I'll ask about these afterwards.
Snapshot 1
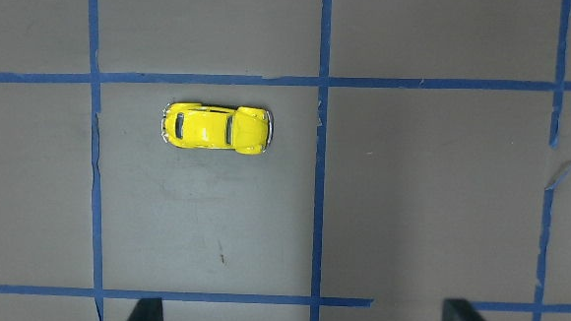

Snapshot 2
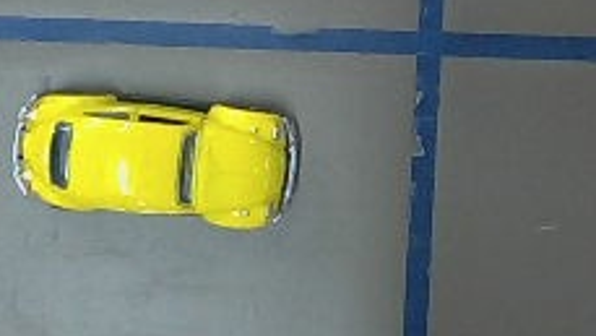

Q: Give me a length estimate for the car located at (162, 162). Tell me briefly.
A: Looks like 4.4 in.
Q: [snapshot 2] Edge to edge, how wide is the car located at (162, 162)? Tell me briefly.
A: Best guess: 1.7 in.
